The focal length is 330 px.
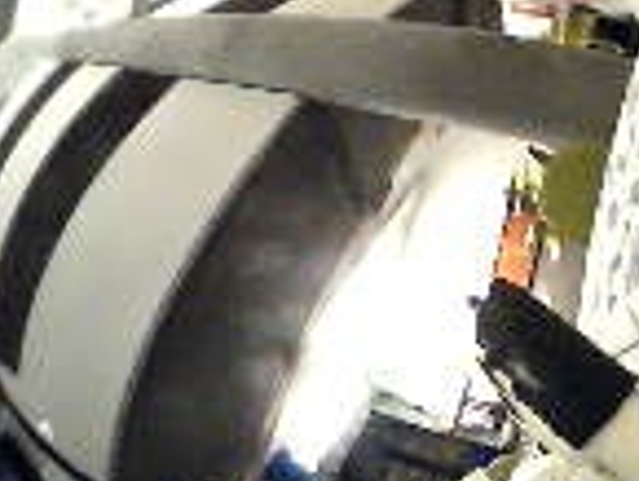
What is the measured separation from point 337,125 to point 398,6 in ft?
5.022

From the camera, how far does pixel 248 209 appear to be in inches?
84.27

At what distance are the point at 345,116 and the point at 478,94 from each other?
4.100 feet

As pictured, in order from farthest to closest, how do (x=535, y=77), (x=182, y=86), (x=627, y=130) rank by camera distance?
(x=182, y=86) > (x=535, y=77) > (x=627, y=130)

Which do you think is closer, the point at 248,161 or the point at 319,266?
the point at 248,161

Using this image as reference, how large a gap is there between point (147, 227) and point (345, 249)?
1902 millimetres

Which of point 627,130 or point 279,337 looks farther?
point 279,337

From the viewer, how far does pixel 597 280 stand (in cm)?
55.5

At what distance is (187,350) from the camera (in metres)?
2.097

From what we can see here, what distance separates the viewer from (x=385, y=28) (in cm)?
171.9

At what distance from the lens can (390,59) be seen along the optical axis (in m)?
1.701

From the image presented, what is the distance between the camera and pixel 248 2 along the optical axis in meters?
3.857

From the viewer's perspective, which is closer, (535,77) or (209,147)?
(535,77)

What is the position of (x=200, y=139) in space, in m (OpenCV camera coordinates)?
(-0.831, -0.635, 2.262)

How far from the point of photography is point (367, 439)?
3.773 meters

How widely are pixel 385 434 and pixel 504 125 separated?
3648 millimetres

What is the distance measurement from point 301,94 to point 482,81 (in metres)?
1.234

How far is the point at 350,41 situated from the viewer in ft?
5.921

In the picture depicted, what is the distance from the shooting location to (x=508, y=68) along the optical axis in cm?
137.0

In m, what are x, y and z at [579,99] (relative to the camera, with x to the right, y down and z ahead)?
(1.253, -0.650, 1.208)

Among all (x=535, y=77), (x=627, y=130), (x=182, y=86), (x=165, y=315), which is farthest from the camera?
(x=182, y=86)

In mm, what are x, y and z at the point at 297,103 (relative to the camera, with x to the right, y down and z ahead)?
(-181, -886, 2170)

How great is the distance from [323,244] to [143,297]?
5.199ft
